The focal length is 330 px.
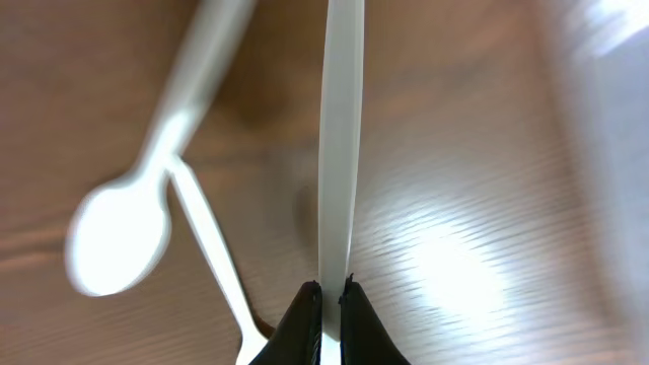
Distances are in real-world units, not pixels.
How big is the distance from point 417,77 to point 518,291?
12.5 cm

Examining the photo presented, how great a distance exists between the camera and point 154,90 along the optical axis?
0.487 ft

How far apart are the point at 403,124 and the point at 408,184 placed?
0.095 ft

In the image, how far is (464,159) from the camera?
0.153 meters

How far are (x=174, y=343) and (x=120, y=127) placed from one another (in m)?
0.128

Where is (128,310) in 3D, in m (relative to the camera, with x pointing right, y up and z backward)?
(-0.114, -0.073, -0.188)

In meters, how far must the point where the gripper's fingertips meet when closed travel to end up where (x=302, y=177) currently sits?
0.074

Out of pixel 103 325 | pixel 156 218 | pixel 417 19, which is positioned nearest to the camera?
pixel 417 19

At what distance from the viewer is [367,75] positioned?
5.63 inches

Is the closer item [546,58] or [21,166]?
[546,58]

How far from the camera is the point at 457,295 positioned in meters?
0.176

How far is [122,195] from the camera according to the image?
0.155 m

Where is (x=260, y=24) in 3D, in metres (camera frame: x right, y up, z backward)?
(-0.028, 0.067, -0.138)

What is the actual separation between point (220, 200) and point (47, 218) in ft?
0.312

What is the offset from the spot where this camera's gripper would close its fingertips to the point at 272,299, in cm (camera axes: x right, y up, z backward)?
(-2.9, -3.0, -8.6)

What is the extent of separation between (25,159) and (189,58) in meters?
0.100

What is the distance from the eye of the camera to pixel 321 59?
0.465ft

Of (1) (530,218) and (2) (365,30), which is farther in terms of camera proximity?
(1) (530,218)

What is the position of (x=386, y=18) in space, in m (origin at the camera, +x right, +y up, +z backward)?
(0.025, 0.068, -0.136)

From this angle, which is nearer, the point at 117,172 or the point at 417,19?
the point at 417,19

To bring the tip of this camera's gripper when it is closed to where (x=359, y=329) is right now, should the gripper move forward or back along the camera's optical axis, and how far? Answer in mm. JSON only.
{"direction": "back", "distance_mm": 31}

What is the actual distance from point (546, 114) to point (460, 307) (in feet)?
0.351

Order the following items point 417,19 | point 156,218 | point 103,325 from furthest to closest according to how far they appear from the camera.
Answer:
1. point 103,325
2. point 156,218
3. point 417,19

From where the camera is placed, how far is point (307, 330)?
6.5 cm

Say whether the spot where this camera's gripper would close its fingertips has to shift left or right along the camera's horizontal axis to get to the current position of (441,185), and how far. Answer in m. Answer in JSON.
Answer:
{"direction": "right", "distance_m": 0.056}

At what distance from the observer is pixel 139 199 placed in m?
0.157

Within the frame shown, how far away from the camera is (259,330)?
0.615ft
